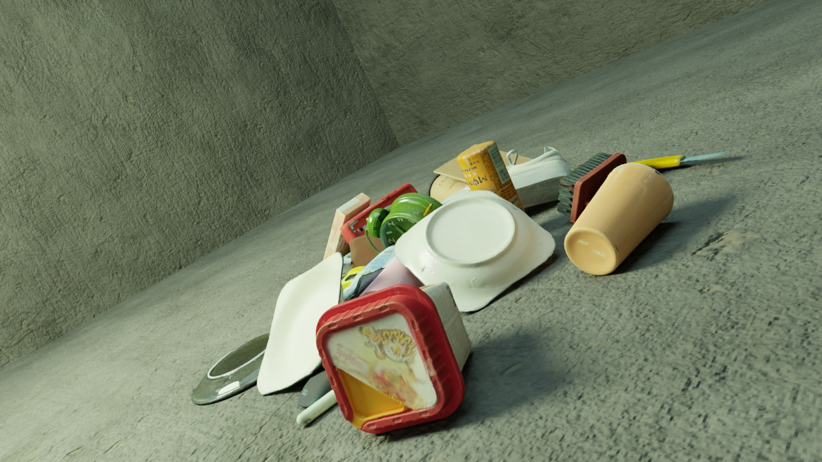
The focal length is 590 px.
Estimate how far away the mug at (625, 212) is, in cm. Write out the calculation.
Endpoints: (659, 172), (572, 263)
True size ~ 13.4 cm
Size in the image = sqrt((659 - 572)**2 + (263 - 172)**2) = 126 px
Depth = focal length * true size / size in the image = 590 * 13.4 / 126 = 62.7 cm
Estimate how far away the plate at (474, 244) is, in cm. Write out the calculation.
Endpoints: (424, 285), (524, 212)
True size ~ 15.1 cm
Size in the image = sqrt((524 - 424)**2 + (285 - 212)**2) = 124 px
Depth = focal length * true size / size in the image = 590 * 15.1 / 124 = 71.8 cm
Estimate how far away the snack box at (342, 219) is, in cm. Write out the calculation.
Endpoints: (357, 194), (326, 258)
True size ~ 14.4 cm
Size in the image = sqrt((357 - 326)**2 + (258 - 194)**2) = 71 px
Depth = focal length * true size / size in the image = 590 * 14.4 / 71 = 119.7 cm
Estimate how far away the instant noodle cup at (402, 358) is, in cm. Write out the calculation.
Endpoints: (329, 381), (467, 335)
True size ~ 13.1 cm
Size in the image = sqrt((467 - 329)**2 + (381 - 335)**2) = 145 px
Depth = focal length * true size / size in the image = 590 * 13.1 / 145 = 53.3 cm
